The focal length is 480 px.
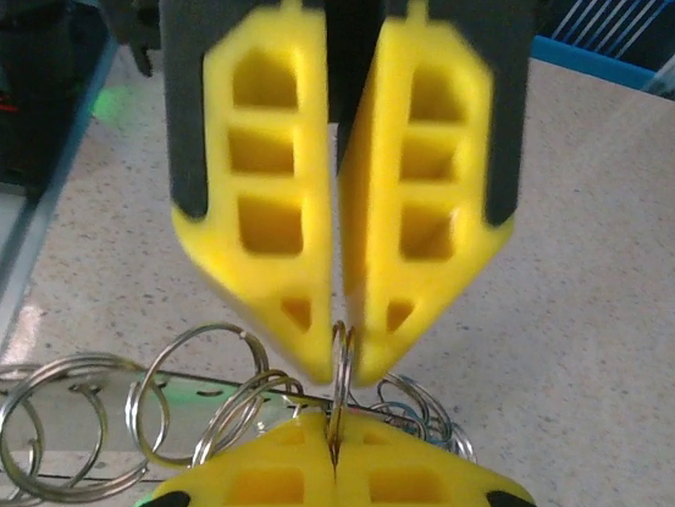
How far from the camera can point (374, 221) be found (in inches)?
3.13

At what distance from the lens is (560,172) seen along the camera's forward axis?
0.503 m

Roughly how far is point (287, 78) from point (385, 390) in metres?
0.261

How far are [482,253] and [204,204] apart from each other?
0.047 meters

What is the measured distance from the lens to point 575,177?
0.508 meters

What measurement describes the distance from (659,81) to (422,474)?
2.840 ft

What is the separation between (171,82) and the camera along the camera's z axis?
0.073 metres

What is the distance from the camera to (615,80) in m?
0.709

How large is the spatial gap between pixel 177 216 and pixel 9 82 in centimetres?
32.4

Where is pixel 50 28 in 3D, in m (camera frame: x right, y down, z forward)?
(-0.180, -0.141, 0.295)

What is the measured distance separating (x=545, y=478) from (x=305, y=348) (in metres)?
0.308

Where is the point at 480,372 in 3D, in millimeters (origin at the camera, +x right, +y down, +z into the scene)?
(103, 86, 345)

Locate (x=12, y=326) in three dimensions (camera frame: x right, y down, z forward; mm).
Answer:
(-185, 42, 265)

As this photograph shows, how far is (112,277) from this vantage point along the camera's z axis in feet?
0.978

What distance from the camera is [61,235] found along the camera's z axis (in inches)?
11.88

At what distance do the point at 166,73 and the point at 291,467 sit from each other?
6.3 centimetres

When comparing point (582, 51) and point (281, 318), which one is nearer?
point (281, 318)

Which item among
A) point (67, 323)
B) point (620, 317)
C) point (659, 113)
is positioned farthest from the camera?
point (659, 113)

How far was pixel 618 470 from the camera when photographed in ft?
1.106

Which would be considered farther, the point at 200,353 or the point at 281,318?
the point at 200,353

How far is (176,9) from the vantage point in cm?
7.3

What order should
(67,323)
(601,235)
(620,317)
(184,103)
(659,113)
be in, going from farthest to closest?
(659,113) → (601,235) → (620,317) → (67,323) → (184,103)

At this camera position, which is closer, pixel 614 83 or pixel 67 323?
pixel 67 323
